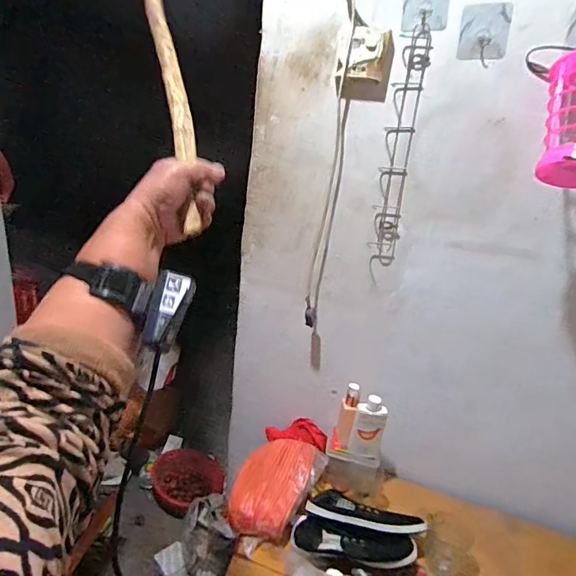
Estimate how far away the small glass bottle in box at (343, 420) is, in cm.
106.0
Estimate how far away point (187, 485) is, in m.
1.527
